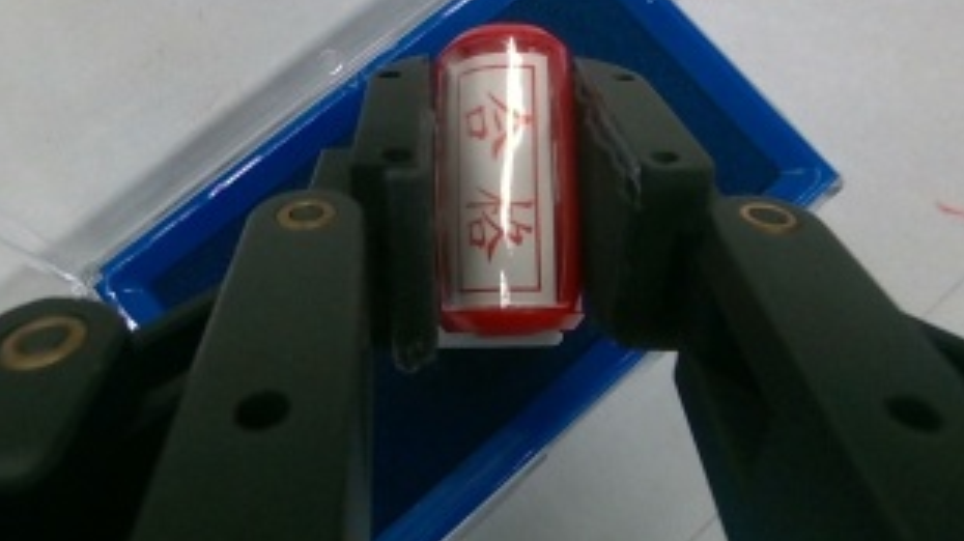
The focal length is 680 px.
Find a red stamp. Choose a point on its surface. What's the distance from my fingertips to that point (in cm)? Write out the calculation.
Where the fingertips would meet: pixel (484, 151), depth ≈ 10.8 cm
Red stamp: pixel (505, 184), depth ≈ 10.0 cm
Ahead = object depth - fingertip depth = 10.0 - 10.8 = -0.8 cm
Right of the fingertips ≈ 0.3 cm
Down from the fingertips ≈ 0.5 cm
Distance = sqrt(ahead^2 + right^2 + down^2) = sqrt((-0.8)^2 + 0.3^2 + 0.5^2) = 1.0 cm
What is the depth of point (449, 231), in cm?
10.2
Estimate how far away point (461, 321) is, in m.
0.100
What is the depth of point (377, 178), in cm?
8.4
